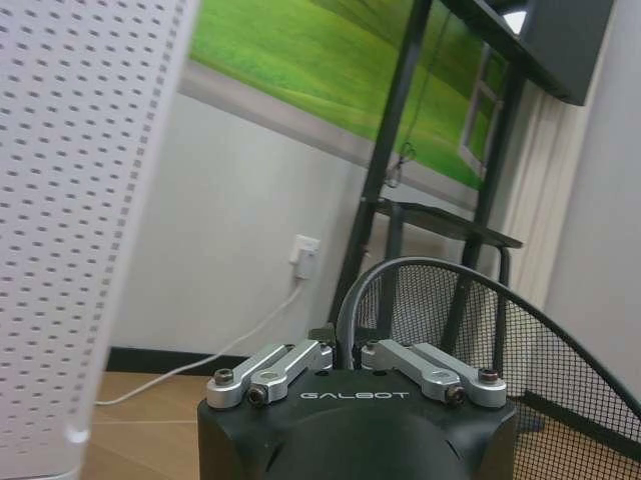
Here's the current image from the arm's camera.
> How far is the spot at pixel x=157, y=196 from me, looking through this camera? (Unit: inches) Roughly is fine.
37 in.
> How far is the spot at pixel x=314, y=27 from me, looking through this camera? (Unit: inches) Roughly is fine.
42 in.
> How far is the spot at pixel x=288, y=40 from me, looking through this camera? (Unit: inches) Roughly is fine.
41 in.
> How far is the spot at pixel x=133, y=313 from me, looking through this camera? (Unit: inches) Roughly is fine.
37 in.
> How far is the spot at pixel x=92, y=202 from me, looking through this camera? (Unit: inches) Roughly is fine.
17 in.
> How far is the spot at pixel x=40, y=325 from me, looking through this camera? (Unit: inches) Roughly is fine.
16 in.
